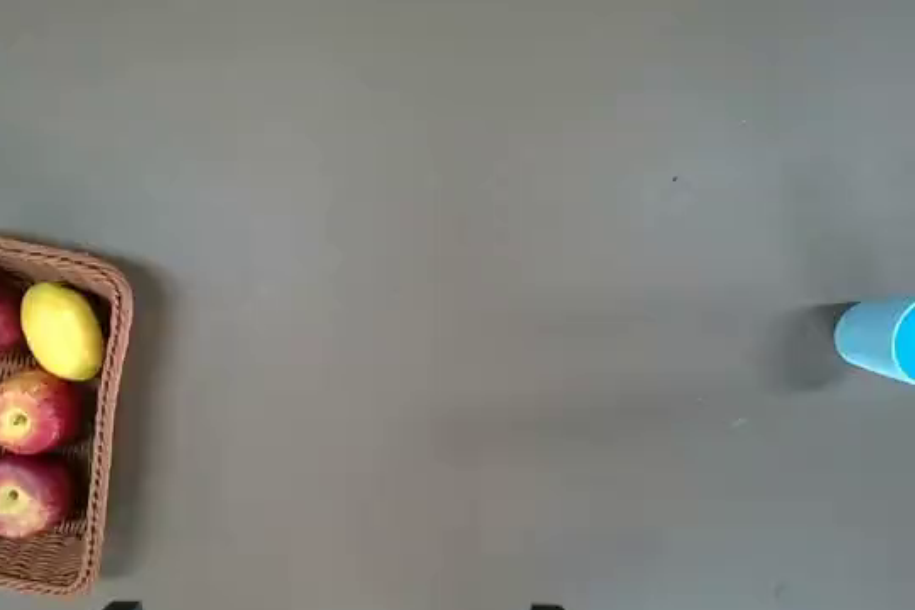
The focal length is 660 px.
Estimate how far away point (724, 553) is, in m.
0.621
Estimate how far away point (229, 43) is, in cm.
54.4
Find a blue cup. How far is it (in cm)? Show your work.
Pixel: (875, 331)
Endpoints: (874, 302), (874, 371)
Size in the image = 371 − 302 = 69 px
Real size ≈ 5.8 cm
Distance = focal length × real size / size in the image = 660 × 5.8 / 69 = 55.5 cm
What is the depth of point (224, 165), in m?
0.562
